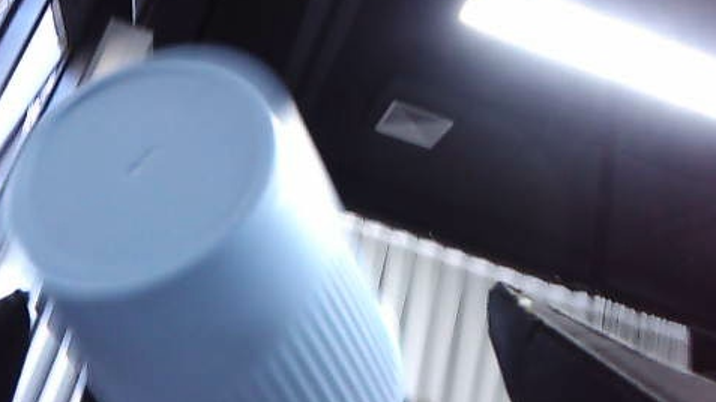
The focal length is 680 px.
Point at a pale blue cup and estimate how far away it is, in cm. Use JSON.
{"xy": [174, 206], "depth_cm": 11.6}
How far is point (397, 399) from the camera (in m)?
0.156
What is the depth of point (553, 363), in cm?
10.8
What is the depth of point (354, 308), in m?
0.141
